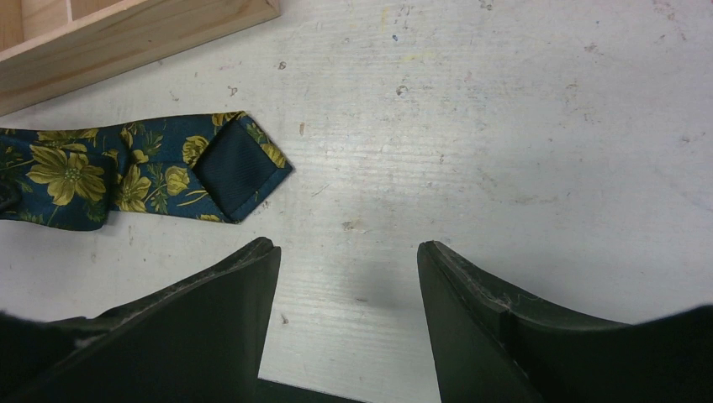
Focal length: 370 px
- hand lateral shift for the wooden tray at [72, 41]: left 0.168 m
